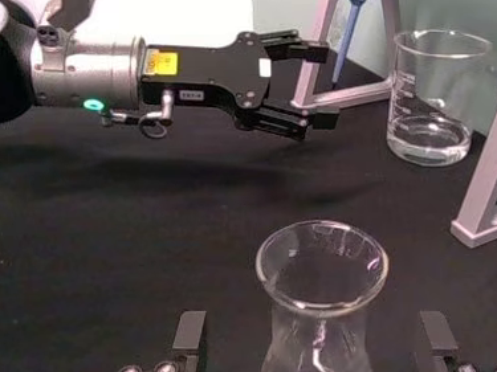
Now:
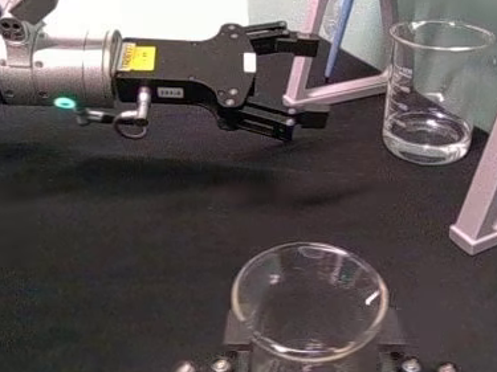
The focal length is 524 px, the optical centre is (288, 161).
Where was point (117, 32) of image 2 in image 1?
[142, 39]
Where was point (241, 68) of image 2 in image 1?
[257, 72]
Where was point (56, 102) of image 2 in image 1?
[85, 104]
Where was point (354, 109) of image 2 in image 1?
[359, 113]
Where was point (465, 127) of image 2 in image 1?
[465, 131]
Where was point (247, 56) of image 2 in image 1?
[262, 62]
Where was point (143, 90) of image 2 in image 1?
[167, 93]
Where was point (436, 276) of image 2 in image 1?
[439, 266]
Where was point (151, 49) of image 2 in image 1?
[174, 55]
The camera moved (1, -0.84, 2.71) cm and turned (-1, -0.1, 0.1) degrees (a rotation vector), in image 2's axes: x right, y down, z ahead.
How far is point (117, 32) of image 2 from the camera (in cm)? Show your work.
Match in image 1: (142, 39)
Lens distortion: small
Corrected for the turn = (142, 39) rotated by (1, 0.1, -0.1) degrees = (142, 30)
Disparity in x = 142 - 117 = 25 px
Pixels from centre = 142 - 288 = -146 px
Depth = (focal length * move right - pixels from centre * move ahead) / disparity = (524 * 1 - (-146) * 2.71) / 25 = (524 - (-395.66)) / 25 = 919.66 / 25 = 36.8 cm
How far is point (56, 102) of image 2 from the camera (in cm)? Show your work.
Match in image 1: (85, 104)
Lens distortion: small
Corrected for the turn = (85, 104) rotated by (1, 0.1, -0.1) degrees = (86, 95)
Disparity in x = 86 - 56 = 30 px
Pixels from centre = 86 - 288 = -202 px
Depth = (focal length * move right - pixels from centre * move ahead) / disparity = (524 * 1 - (-202) * 2.71) / 30 = (524 - (-547.42)) / 30 = 1071.42 / 30 = 35.7 cm
